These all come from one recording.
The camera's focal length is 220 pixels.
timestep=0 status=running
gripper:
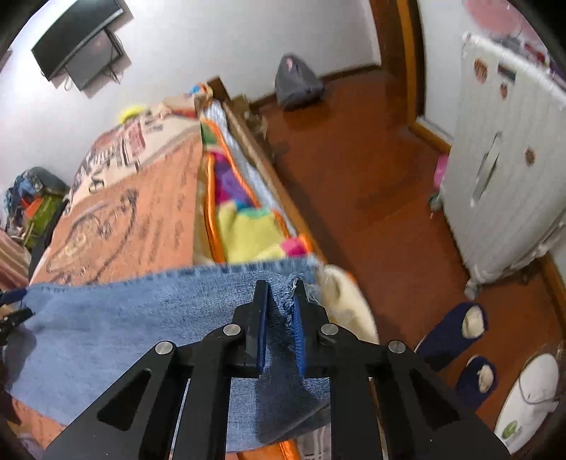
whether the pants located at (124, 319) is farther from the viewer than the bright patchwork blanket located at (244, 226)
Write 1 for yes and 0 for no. 0
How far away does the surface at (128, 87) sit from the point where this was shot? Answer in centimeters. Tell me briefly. Close to 100.9 centimetres.
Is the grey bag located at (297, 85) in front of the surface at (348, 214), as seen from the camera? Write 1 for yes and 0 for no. 0
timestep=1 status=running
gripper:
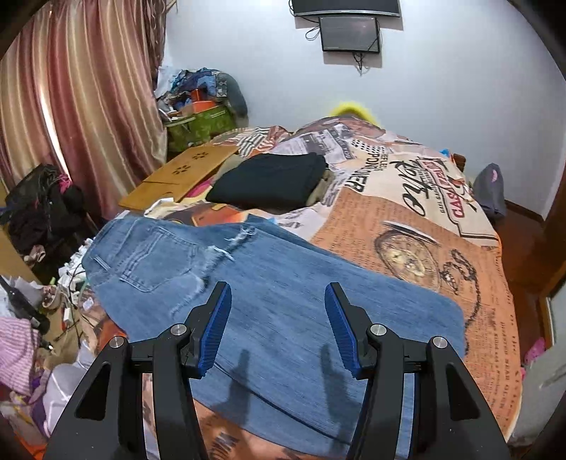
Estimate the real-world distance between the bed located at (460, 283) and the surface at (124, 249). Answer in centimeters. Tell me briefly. 58.8 centimetres
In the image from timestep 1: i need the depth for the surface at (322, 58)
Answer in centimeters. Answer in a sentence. It's 116.4 centimetres away.
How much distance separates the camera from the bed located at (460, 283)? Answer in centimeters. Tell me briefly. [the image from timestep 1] Approximately 26.0 centimetres.
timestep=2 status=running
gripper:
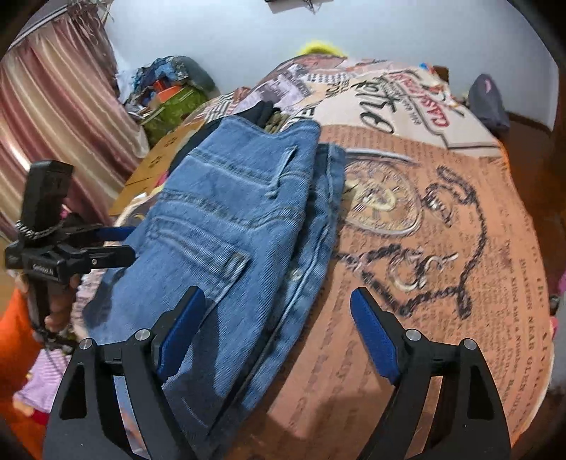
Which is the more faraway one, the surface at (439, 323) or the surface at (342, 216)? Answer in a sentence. The surface at (342, 216) sits farther back.
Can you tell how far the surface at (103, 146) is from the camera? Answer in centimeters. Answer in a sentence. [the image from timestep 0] Its depth is about 59.6 centimetres.
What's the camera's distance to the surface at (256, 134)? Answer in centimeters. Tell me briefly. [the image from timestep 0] Roughly 87.2 centimetres.
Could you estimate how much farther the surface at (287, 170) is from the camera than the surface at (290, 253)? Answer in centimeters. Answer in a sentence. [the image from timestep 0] The surface at (287, 170) is farther by 80.2 centimetres.
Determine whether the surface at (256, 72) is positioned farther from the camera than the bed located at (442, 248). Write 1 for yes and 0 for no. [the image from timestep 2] 1
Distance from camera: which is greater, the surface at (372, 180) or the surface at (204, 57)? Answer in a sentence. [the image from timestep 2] I'd go with the surface at (204, 57).
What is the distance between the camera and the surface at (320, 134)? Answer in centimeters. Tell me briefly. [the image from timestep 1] Looks like 74.7 centimetres.
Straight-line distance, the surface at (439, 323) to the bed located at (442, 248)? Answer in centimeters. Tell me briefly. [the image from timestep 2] Best guess: 8.0 centimetres.
